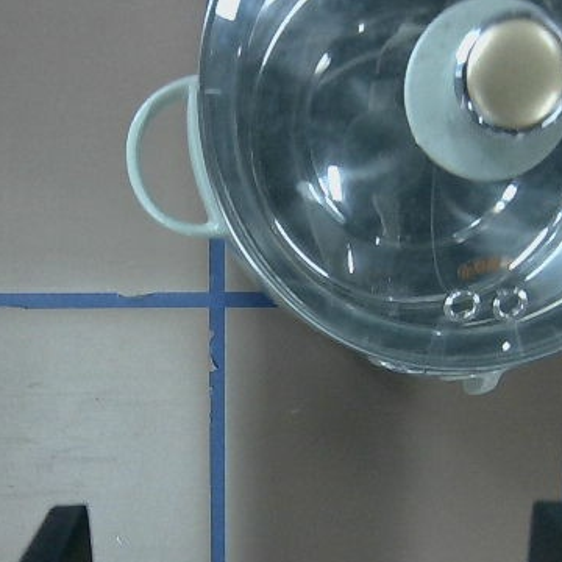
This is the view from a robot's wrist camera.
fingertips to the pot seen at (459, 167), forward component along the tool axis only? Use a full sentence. For the fingertips to be even with the pot seen at (459, 167), the arm must advance 0.145 m.
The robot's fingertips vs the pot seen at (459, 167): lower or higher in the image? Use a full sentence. The robot's fingertips are lower in the image.
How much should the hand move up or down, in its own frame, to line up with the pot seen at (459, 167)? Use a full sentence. The gripper's vertical error to the pot seen at (459, 167), expressed in its own frame, is 0.080 m up.
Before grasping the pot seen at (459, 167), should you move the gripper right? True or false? true
